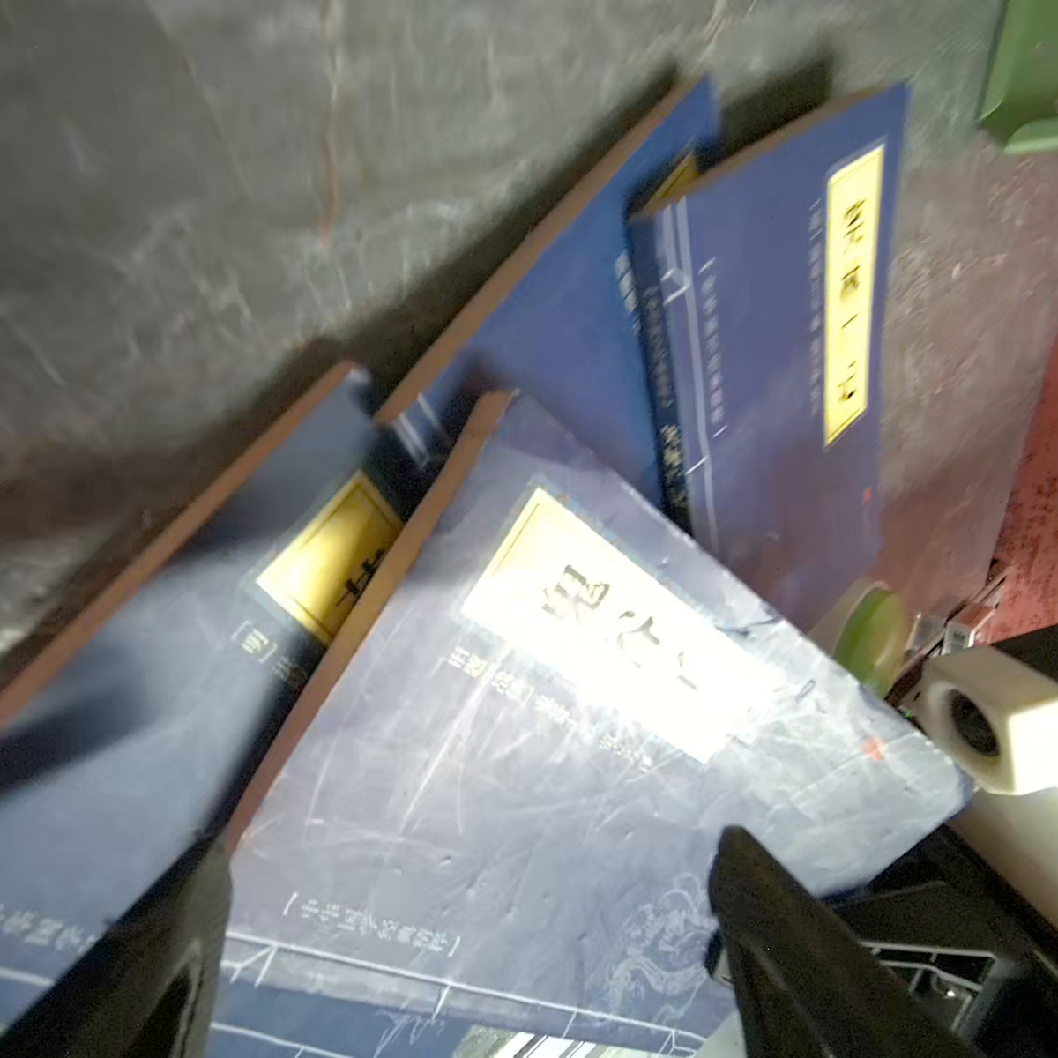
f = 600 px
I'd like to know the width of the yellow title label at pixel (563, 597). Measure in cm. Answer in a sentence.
A gripper closing on the yellow title label at pixel (563, 597) needs an opening of about 2.9 centimetres.
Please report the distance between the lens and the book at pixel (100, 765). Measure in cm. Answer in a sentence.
From where the picture was taken, the book at pixel (100, 765) is about 10.8 centimetres away.
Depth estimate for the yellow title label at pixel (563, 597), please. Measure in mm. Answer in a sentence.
Relative to the camera, the yellow title label at pixel (563, 597) sits at a depth of 124 millimetres.
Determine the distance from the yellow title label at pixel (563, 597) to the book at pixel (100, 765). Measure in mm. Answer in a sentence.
Going straight from the yellow title label at pixel (563, 597) to the book at pixel (100, 765) covers 92 millimetres.
